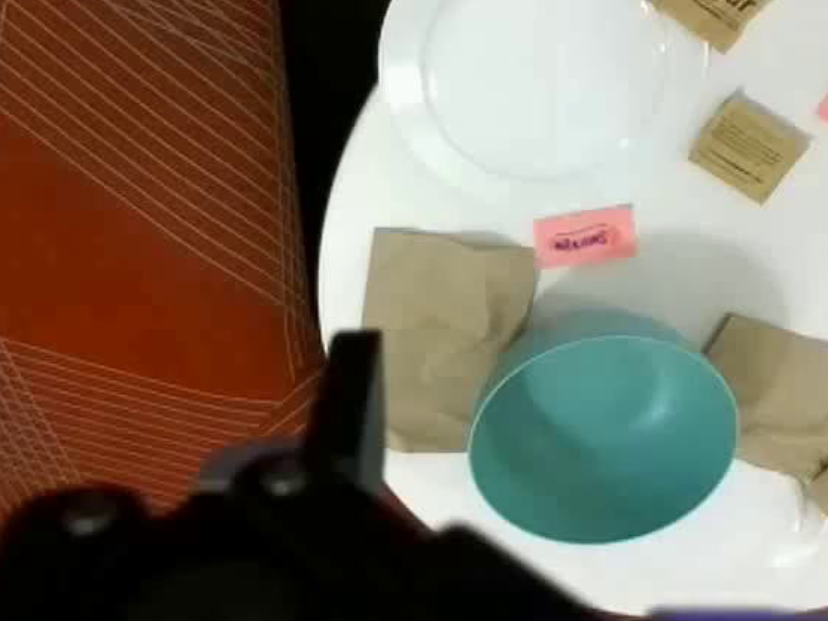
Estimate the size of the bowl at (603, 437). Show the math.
Real span ≈ 16.3 cm
Opposite edges: (483, 393), (728, 467)
Span in pixels = √((728 - 483)² + (467 - 393)²) = 256 px
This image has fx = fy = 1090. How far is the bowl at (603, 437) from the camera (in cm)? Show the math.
Distance from the camera = focal length × real span / span in pixels = 1090 × 16.3 / 256 = 69.4 cm
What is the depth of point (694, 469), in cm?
70.2
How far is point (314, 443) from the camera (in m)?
0.125
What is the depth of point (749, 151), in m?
0.659
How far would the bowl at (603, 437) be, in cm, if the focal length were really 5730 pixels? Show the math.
Distance from the camera = focal length × real span / span in pixels = 5730 × 16.3 / 256 = 364.8 cm
